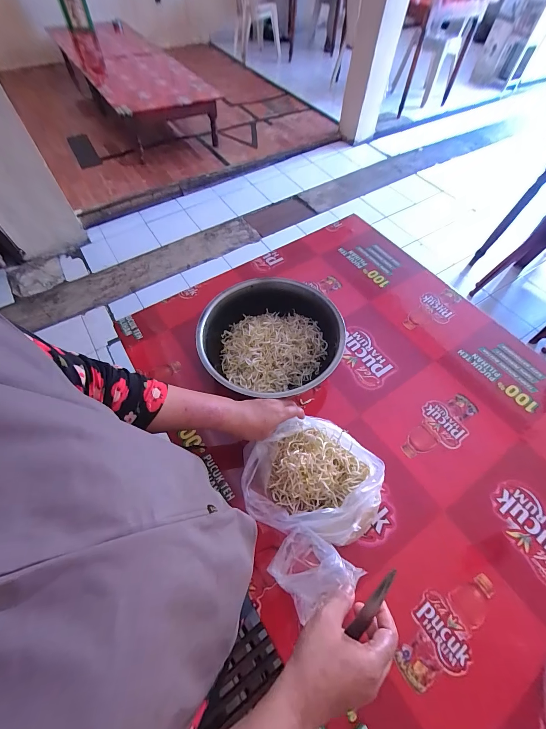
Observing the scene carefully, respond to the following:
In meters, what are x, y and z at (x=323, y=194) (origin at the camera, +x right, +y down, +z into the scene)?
(0.354, -1.194, 2.106)

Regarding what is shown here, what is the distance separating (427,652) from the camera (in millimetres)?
445

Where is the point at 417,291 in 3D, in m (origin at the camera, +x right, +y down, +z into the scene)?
(0.381, -0.193, 0.785)

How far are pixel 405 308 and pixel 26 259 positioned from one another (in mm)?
2195

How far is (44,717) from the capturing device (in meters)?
0.136

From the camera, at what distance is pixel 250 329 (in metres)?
0.666

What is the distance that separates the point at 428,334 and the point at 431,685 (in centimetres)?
63.1

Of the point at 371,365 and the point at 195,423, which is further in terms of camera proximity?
the point at 371,365

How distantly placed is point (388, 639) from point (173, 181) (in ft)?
8.505

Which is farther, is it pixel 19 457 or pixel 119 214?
pixel 119 214

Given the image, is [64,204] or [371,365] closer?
[371,365]

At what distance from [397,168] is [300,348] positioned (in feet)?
7.453

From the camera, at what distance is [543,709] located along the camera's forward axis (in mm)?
413

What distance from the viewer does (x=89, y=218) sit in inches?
79.81

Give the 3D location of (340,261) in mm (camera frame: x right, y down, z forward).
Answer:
(194, -295, 858)

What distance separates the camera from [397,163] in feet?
7.278

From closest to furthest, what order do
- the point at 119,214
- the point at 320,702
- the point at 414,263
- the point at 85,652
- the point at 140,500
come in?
the point at 85,652 → the point at 140,500 → the point at 320,702 → the point at 414,263 → the point at 119,214

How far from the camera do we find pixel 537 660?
0.437 m

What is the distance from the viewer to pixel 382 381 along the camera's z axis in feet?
2.198

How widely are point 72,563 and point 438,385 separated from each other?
0.693 metres

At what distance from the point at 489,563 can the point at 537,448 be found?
25.2cm

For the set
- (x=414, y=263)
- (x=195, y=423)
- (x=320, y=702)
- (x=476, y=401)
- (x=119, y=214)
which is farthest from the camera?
(x=119, y=214)

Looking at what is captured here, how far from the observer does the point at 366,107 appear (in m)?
2.163
